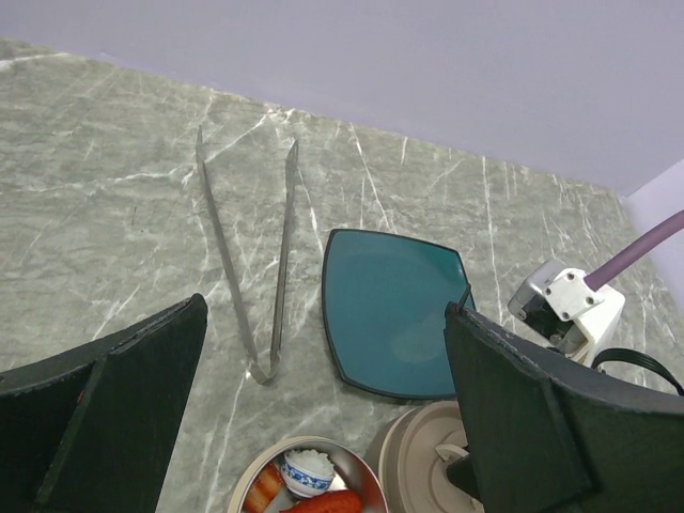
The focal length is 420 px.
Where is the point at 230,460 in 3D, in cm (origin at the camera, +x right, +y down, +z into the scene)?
(-8.6, 15.7, 32.5)

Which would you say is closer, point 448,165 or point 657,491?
point 657,491

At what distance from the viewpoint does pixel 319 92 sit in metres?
0.557

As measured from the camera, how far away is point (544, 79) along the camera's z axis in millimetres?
579

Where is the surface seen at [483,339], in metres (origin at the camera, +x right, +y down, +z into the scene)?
(0.037, 0.021, 0.109)

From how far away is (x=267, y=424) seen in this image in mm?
349

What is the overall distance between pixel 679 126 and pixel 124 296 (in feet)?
2.806

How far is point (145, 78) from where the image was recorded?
49.2 cm

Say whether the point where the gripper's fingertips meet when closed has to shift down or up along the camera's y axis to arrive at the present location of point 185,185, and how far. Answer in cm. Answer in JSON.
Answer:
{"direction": "up", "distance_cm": 9.5}

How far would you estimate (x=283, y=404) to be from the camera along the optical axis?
0.363 meters

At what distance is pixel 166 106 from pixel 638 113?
0.697m

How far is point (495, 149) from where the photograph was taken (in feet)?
2.248

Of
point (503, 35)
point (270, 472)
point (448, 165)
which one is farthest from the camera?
point (448, 165)

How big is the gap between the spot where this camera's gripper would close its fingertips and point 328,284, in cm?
27.2

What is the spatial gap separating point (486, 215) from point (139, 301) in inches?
18.66

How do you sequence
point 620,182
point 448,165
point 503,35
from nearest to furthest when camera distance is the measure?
point 503,35 → point 448,165 → point 620,182

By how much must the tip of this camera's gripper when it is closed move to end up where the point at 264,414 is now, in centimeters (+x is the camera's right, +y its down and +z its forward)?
(-5.8, 11.3, 20.3)

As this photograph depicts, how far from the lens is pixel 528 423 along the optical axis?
8.3 cm

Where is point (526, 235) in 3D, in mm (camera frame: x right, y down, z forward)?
(279, -35, 625)

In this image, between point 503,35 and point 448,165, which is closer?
point 503,35

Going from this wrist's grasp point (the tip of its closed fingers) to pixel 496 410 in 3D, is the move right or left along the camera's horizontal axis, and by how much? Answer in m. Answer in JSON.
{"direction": "right", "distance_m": 0.043}

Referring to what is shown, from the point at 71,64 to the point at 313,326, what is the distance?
39.6cm

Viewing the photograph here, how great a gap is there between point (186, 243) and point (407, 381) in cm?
25.2

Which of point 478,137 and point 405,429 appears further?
point 478,137

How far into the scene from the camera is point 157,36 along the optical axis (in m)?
0.470

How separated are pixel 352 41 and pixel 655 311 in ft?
2.030

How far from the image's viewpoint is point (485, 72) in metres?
0.559
